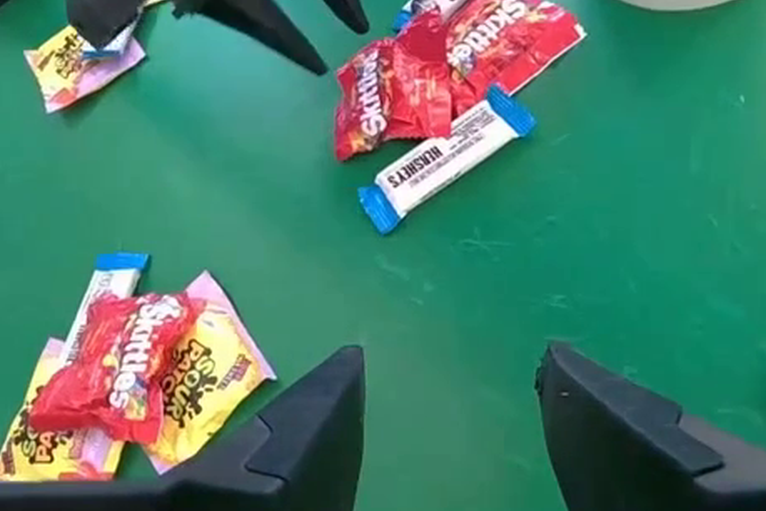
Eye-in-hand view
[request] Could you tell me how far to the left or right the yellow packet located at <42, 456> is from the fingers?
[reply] 195 millimetres to the left
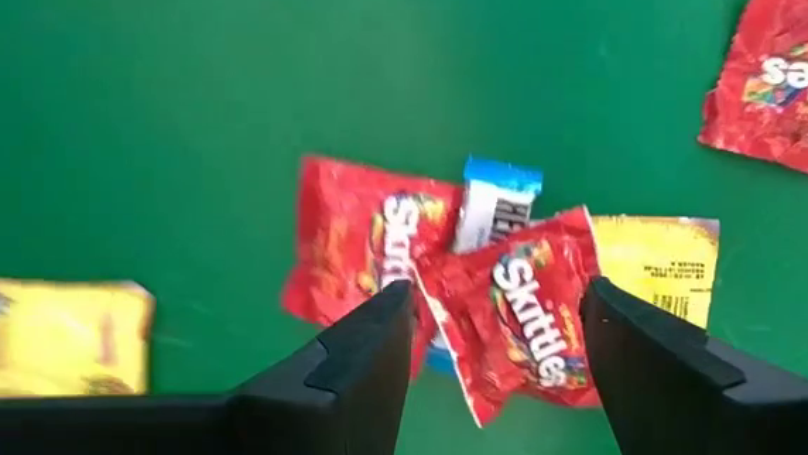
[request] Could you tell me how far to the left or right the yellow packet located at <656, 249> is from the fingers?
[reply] 73 millimetres to the right
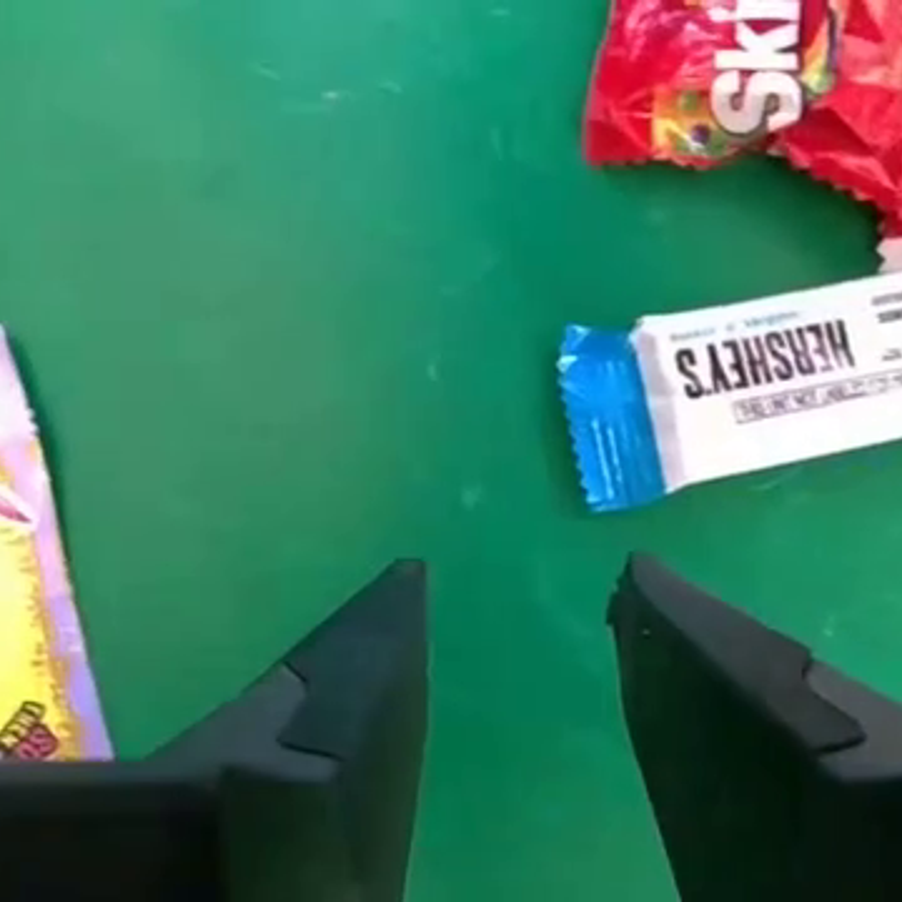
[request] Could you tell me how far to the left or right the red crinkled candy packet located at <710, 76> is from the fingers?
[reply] 34 millimetres to the right
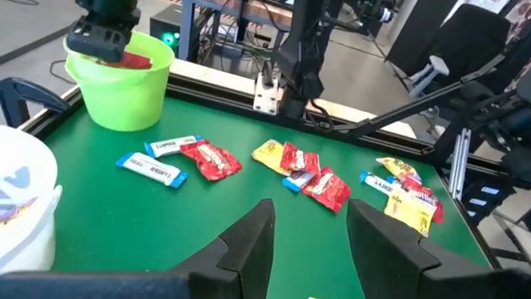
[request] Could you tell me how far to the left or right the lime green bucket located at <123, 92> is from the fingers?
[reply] 250 millimetres to the left
